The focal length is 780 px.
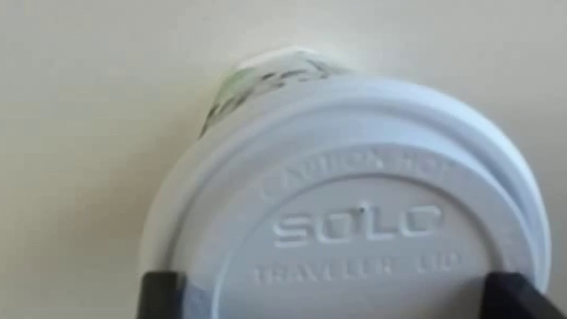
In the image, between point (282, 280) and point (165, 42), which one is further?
point (165, 42)

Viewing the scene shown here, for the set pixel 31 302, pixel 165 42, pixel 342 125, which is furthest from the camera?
pixel 31 302

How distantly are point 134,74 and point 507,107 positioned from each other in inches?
5.35

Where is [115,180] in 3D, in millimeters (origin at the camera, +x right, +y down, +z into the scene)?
(-64, 8, 294)

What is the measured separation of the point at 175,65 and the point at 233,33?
0.076 ft

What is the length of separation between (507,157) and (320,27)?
133 millimetres

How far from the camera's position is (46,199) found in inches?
11.55

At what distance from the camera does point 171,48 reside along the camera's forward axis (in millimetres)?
281

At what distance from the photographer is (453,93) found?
29.7cm

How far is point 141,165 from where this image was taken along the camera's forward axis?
0.293 m

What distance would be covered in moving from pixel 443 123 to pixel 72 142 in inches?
6.67

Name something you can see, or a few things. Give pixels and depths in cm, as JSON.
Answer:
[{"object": "round white lid", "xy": [359, 274], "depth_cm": 16.2}]

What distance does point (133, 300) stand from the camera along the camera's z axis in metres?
0.311

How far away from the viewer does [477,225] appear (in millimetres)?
161

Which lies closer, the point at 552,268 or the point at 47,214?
the point at 47,214

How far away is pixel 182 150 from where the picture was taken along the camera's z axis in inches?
11.52

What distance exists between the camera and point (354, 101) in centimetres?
15.5

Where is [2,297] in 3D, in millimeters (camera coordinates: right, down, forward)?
(-114, 55, 304)
